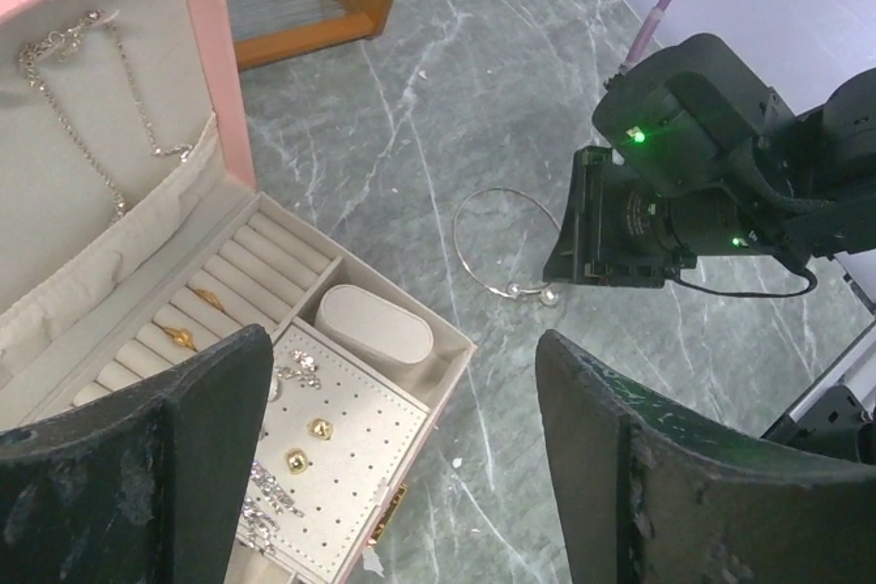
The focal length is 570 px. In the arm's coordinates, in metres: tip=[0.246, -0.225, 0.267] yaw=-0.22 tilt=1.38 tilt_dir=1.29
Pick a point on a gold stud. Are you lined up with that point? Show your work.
Gold stud: pixel (321, 427)
Going straight down, the gripper lands at: (305, 454)
Gap right in the picture ≈ 0.008 m
Gap up in the picture ≈ 0.015 m
Picture right, in the arm's axes = (cos(yaw), sin(yaw)) = (cos(-0.22), sin(-0.22)) = (0.976, -0.218)
Picture up, in the arm's axes = (-sin(yaw), cos(yaw)) = (0.218, 0.976)
Move = gap right × picture right + gap up × picture up = 0.008 × (0.976, -0.218) + 0.015 × (0.218, 0.976) = (0.011, 0.013) m
New position = tip + move = (0.246, -0.225) + (0.011, 0.013) = (0.257, -0.212) m
Length of the move = √(0.011² + 0.013²) = 0.017 m
Lined up (within 0.02 m)? 0.017 < 0.02, so yes
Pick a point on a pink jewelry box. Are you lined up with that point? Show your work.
Pink jewelry box: pixel (25, 289)
Going straight down, the gripper lands at: (305, 454)
Gap right in the picture ≈ -0.137 m
Gap up in the picture ≈ 0.054 m
Picture right, in the arm's axes = (cos(yaw), sin(yaw)) = (cos(-0.22), sin(-0.22)) = (0.976, -0.218)
Picture up, in the arm's axes = (-sin(yaw), cos(yaw)) = (0.218, 0.976)
Move = gap right × picture right + gap up × picture up = -0.137 × (0.976, -0.218) + 0.054 × (0.218, 0.976) = (-0.122, 0.083) m
New position = tip + move = (0.246, -0.225) + (-0.122, 0.083) = (0.124, -0.142) m
Length of the move = √((-0.122)² + 0.083²) = 0.148 m
Lined up (within 0.02 m)? 0.148 ≥ 0.02, so no
